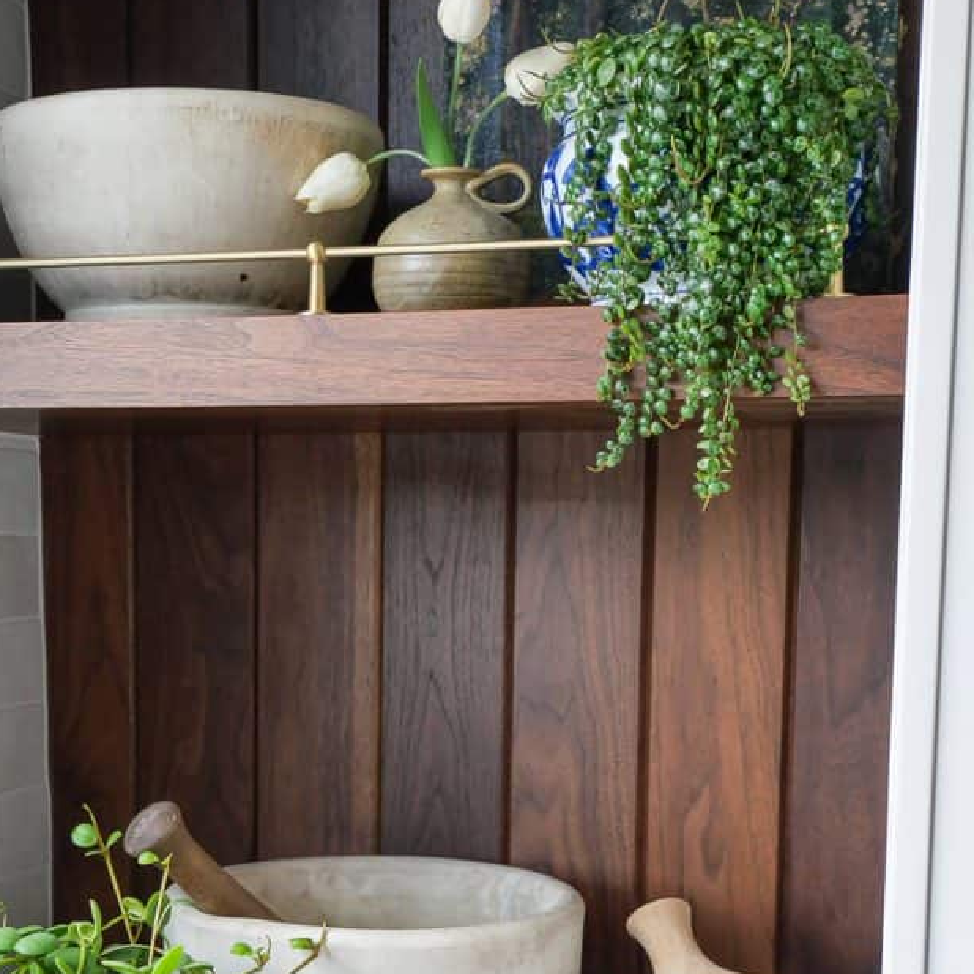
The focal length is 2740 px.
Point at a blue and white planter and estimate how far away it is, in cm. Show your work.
Location: (609, 211)
Edges: (544, 208), (862, 215)
Size in the image = √((862 − 544)² + (215 − 208)²) = 318 px
Real size ≈ 18.4 cm
Depth = focal length × real size / size in the image = 2740 × 18.4 / 318 = 158.5 cm
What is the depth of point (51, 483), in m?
2.009
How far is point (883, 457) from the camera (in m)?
1.788
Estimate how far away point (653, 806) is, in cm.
188.3
